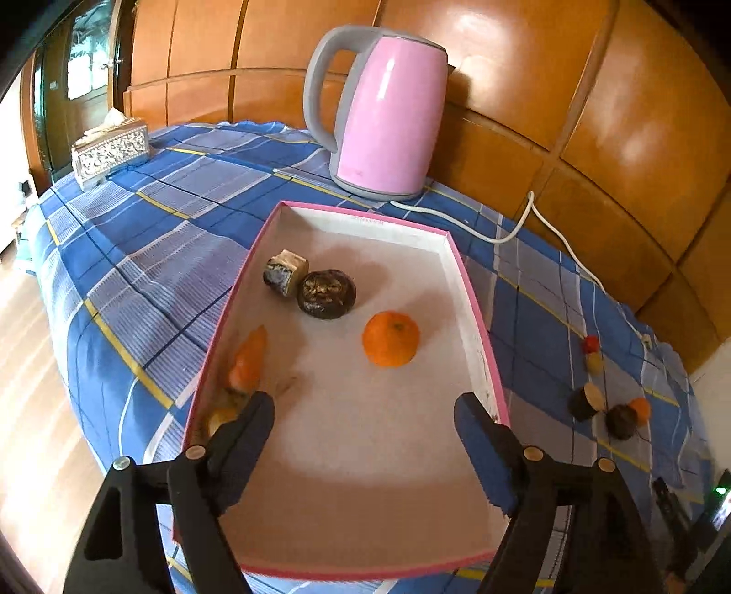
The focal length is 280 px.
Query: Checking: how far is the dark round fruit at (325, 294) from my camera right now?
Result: roughly 7.9 in
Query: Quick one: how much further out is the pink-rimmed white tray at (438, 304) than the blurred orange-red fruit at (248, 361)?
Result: roughly 3.6 in
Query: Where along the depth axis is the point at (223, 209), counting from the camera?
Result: roughly 11.6 in
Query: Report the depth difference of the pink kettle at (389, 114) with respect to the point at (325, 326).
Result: roughly 2.5 in
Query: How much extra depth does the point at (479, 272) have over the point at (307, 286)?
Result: roughly 4.0 in
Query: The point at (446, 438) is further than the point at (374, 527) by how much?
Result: roughly 1.7 in
